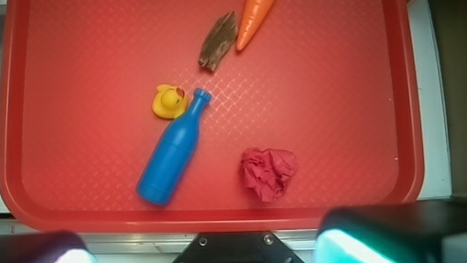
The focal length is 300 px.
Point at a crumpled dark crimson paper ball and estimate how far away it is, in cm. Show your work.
Position in the image: (267, 172)
Edge pixels: (267, 202), (269, 149)
Span in the image = sqrt((269 - 267)^2 + (202 - 149)^2) = 53 px
Actual span: about 4.5 cm
Depth = focal length * actual span / span in the image = 300 * 4.5 / 53 = 25.5 cm
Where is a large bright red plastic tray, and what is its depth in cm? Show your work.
Position in the image: (31, 59)
Edge pixels: (0, 87), (414, 76)
Span in the image = sqrt((414 - 0)^2 + (87 - 76)^2) = 414 px
Actual span: about 40.9 cm
Depth = focal length * actual span / span in the image = 300 * 40.9 / 414 = 29.6 cm
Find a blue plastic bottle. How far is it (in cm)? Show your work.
Position in the image: (173, 150)
Edge pixels: (149, 201), (205, 91)
Span in the image = sqrt((205 - 149)^2 + (201 - 91)^2) = 123 px
Actual span: about 10.9 cm
Depth = focal length * actual span / span in the image = 300 * 10.9 / 123 = 26.6 cm
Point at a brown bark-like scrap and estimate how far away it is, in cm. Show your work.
Position in the image: (218, 40)
Edge pixels: (209, 33), (230, 48)
Span in the image = sqrt((230 - 209)^2 + (48 - 33)^2) = 26 px
Actual span: about 2.5 cm
Depth = focal length * actual span / span in the image = 300 * 2.5 / 26 = 28.8 cm
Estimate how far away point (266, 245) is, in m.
0.272
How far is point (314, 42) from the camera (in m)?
0.305
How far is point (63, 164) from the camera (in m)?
0.290
